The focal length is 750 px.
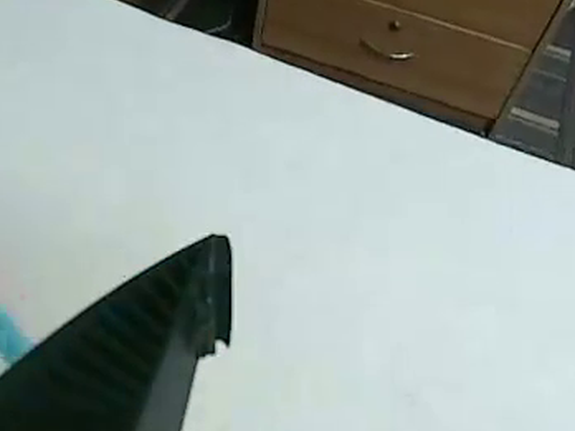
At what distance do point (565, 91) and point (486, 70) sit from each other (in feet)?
1.29

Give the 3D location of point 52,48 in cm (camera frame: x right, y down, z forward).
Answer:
(-16.4, -11.6, 50.5)

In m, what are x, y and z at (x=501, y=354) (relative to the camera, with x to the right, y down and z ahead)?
(0.118, 0.076, 0.431)

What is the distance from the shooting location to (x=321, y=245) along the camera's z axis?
452mm

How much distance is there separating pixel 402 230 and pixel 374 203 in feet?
0.08

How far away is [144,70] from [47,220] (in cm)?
13.2

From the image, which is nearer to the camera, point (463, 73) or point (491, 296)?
point (491, 296)

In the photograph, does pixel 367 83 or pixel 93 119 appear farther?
pixel 367 83

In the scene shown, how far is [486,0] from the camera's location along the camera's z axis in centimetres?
131.0

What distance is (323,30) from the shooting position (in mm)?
1457

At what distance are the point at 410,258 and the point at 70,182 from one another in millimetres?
211

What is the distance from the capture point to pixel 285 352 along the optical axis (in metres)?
0.41

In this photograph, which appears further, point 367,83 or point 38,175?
point 367,83

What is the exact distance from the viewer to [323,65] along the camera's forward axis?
153.1 cm

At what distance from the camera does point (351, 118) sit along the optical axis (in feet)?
1.67

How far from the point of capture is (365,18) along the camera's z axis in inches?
55.41

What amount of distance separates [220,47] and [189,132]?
0.271 feet

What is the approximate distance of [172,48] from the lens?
0.52 m

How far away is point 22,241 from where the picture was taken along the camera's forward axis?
427 millimetres

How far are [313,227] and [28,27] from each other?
249 millimetres

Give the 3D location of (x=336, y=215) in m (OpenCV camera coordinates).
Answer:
(0.030, 0.000, 0.466)
